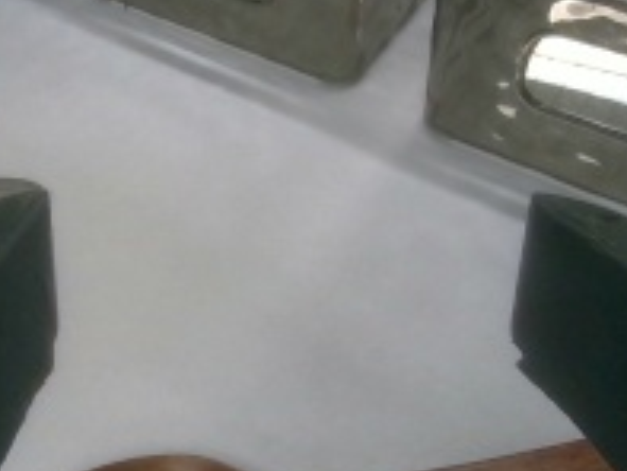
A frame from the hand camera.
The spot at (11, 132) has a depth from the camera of 0.278 m.
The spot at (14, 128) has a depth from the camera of 0.280 m.
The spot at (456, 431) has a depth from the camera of 0.206 m.
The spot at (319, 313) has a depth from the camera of 0.228 m.
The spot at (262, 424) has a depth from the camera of 0.207 m.
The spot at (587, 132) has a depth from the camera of 0.231 m.
